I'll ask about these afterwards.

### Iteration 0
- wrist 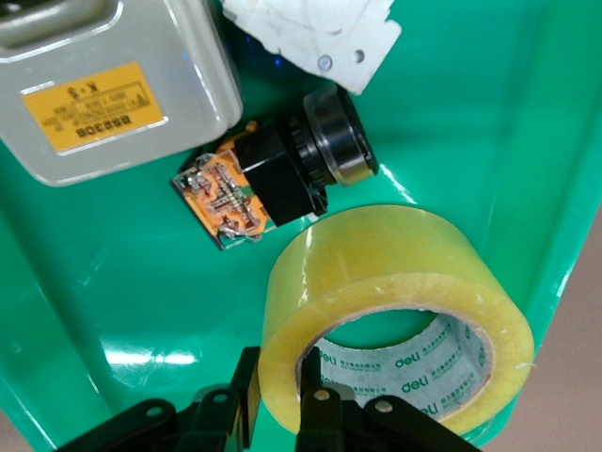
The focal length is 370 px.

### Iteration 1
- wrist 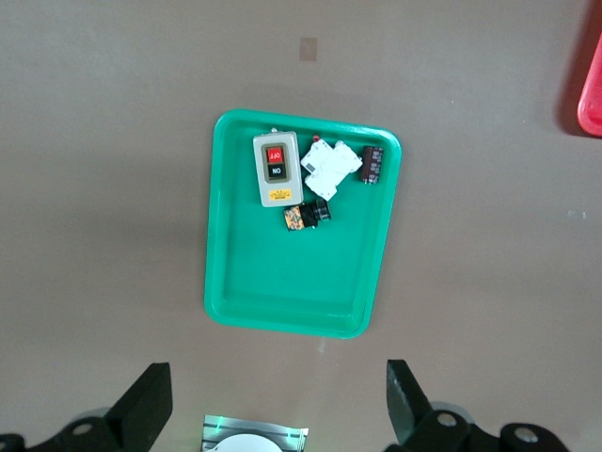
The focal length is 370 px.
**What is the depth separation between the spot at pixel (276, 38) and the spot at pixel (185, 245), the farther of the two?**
About 3.4 inches further away.

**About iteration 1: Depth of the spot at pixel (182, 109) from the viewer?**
Around 20.4 inches.

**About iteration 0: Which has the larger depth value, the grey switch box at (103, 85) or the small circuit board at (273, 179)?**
The farther one is the small circuit board.

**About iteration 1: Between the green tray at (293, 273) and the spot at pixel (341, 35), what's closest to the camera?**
The spot at pixel (341, 35) is nearer.

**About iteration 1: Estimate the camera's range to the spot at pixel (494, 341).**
Approximately 24.5 inches.

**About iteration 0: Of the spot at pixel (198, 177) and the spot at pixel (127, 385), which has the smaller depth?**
Pretty sure it's the spot at pixel (198, 177).

